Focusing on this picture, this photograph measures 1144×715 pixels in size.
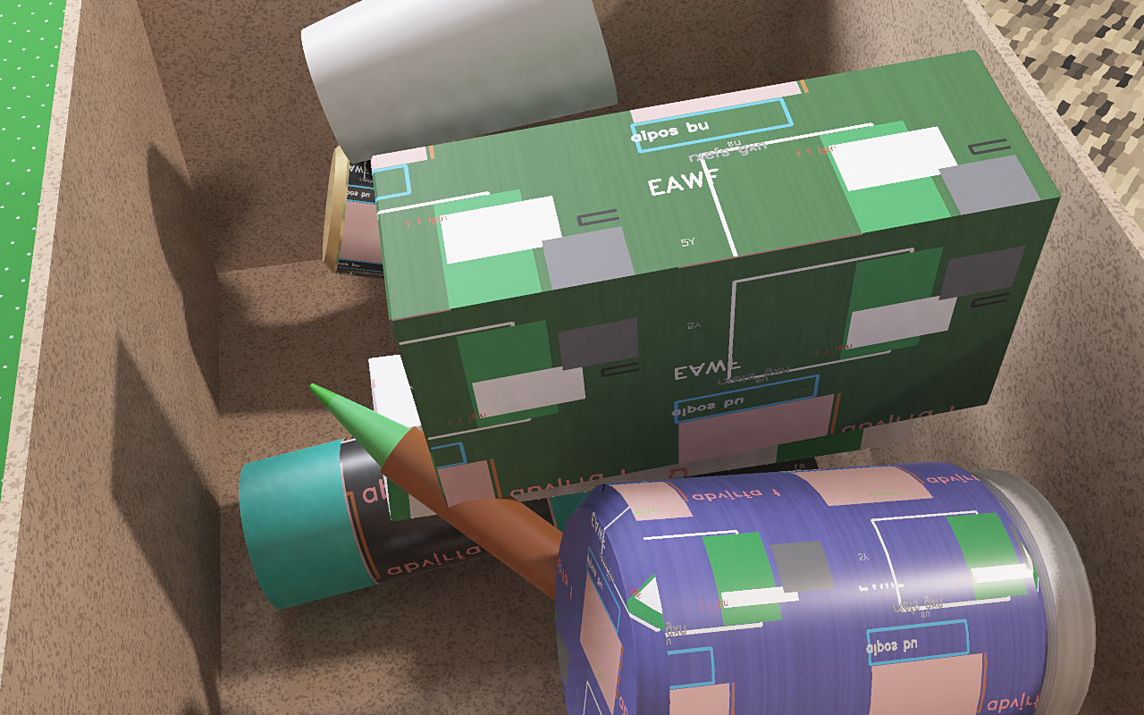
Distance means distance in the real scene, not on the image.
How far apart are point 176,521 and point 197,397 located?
0.091 m

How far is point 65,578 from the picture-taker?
305 mm

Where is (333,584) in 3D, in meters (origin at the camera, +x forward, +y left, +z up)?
(0.478, 0.092, -0.088)

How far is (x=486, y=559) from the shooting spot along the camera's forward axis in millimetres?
523

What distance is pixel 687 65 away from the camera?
59.1cm

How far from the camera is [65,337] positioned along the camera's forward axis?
0.336m

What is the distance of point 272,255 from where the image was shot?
0.631 meters

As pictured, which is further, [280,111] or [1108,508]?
[280,111]

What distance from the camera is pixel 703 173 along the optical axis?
326mm

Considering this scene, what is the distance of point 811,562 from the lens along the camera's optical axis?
0.986ft

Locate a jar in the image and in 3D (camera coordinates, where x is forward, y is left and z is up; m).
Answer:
[823, 596], at (0.297, -0.061, -0.058)

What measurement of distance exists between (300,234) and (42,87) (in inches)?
9.26

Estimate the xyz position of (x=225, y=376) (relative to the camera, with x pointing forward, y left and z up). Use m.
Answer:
(0.588, 0.165, -0.009)

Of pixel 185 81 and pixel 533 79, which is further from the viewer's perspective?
pixel 185 81

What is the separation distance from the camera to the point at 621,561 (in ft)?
0.974

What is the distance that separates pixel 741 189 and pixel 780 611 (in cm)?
10.8

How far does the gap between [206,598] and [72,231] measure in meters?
0.177

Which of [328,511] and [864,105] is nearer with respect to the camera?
[864,105]
